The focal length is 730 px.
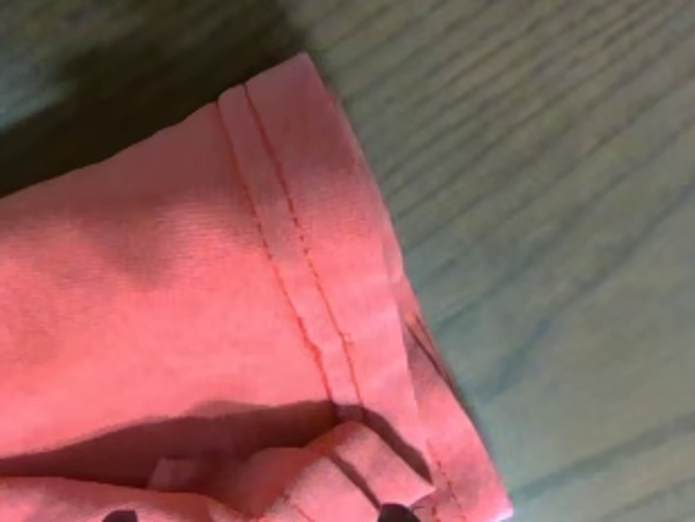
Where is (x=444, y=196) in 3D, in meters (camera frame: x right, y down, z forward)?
(0.021, -0.014, 0.166)

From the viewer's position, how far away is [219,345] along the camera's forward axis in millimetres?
150

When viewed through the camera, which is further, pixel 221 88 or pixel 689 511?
pixel 689 511

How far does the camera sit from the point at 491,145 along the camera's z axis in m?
0.165

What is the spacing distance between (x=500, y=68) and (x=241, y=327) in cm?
7.6

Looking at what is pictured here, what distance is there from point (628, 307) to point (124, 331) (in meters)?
0.125

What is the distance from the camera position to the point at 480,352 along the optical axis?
0.605ft

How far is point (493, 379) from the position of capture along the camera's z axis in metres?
0.189

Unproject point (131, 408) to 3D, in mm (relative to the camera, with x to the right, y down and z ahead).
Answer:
(-47, 32, 154)

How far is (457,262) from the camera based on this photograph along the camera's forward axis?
17.3 centimetres

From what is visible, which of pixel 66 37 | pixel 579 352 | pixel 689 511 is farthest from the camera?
pixel 689 511

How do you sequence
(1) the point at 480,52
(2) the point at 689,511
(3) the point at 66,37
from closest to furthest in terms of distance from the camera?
(3) the point at 66,37 → (1) the point at 480,52 → (2) the point at 689,511

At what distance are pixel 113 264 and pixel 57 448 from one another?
0.051 metres

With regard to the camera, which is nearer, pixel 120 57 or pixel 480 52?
pixel 120 57

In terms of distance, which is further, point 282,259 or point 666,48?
point 666,48

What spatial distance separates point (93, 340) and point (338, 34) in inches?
3.05

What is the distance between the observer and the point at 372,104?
0.503ft

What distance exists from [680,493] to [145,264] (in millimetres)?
177

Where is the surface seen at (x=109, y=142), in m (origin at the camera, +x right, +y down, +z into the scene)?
(-0.047, -0.023, 0.140)

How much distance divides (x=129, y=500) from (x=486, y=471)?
0.091 metres

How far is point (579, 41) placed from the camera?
0.162 m

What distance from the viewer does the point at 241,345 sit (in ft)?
0.498

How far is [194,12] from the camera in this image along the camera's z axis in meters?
0.136
